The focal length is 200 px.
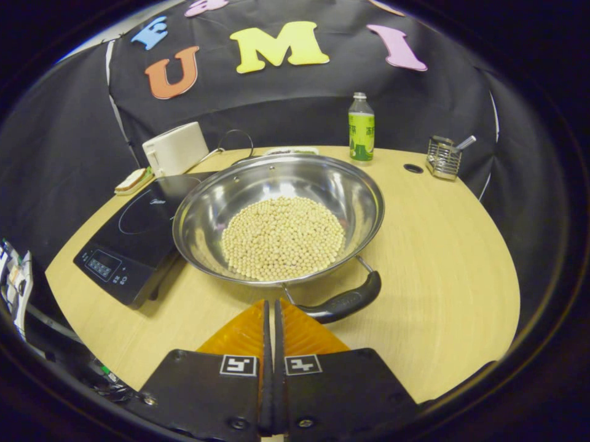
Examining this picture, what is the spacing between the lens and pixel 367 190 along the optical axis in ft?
0.805

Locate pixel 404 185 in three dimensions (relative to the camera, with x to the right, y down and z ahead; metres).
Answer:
(0.244, -0.088, 0.381)

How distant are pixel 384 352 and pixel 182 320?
0.232m

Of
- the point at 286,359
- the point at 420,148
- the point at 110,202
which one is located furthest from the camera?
the point at 420,148

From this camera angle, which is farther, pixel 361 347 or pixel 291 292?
pixel 291 292

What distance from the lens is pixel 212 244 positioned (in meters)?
0.252

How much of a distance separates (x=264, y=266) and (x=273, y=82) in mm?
734

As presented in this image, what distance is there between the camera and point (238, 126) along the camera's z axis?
2.258ft

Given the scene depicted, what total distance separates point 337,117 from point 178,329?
2.615 feet

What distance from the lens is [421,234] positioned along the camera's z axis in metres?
0.263

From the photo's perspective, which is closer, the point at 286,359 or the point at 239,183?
the point at 286,359

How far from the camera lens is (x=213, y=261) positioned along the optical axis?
0.223 metres

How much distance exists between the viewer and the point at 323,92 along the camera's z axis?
22.28 inches

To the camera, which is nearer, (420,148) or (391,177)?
(391,177)

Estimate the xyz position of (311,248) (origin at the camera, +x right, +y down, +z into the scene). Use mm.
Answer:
(22, 39, 249)

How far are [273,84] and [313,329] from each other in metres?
0.809

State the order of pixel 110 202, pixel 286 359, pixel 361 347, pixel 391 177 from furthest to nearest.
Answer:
pixel 110 202 > pixel 391 177 > pixel 361 347 > pixel 286 359

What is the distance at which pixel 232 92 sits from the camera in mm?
589

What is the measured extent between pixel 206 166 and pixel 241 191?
0.363m

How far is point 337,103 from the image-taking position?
0.586 meters

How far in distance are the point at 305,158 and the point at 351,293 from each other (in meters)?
0.262

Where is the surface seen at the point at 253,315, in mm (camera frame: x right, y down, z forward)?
(-25, 70, 113)

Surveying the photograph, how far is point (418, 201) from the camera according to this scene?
0.332m
